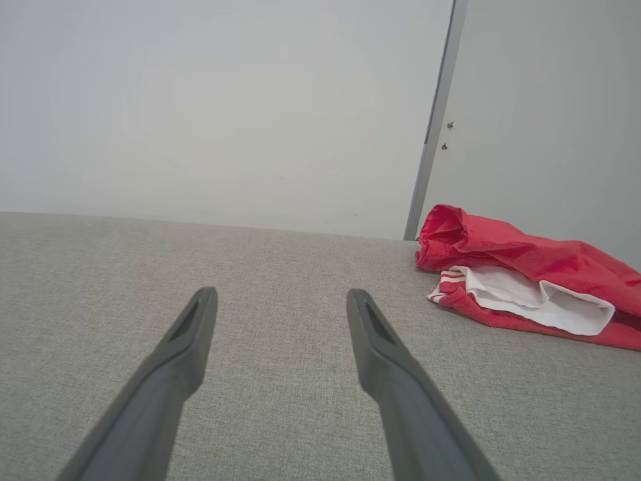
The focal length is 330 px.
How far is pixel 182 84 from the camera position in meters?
0.542

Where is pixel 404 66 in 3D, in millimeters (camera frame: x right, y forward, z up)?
(135, 549, 281)

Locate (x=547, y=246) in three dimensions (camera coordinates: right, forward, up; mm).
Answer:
(197, 313, -6)

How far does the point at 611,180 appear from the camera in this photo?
727mm

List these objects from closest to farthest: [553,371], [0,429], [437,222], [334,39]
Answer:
[0,429]
[553,371]
[437,222]
[334,39]

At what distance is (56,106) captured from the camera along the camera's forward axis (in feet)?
1.795

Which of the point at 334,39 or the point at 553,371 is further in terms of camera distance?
the point at 334,39

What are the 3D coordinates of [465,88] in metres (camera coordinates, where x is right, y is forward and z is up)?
(0.270, 0.653, 0.286)

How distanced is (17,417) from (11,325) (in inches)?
3.92

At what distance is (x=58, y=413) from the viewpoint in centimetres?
18.8

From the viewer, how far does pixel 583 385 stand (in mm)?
257

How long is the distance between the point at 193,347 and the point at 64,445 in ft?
0.589

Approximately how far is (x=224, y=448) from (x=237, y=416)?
0.79 inches

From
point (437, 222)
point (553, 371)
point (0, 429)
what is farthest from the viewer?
point (437, 222)

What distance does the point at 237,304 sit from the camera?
0.285 metres

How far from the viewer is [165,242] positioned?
379 millimetres

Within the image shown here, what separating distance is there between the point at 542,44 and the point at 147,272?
0.749m

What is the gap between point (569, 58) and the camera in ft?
2.070

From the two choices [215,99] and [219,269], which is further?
[215,99]

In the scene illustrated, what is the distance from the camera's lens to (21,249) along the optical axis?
34.5 centimetres

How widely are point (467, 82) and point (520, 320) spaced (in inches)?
20.21

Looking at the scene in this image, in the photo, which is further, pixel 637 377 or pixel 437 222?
pixel 437 222

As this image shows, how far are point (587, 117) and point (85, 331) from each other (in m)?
0.875
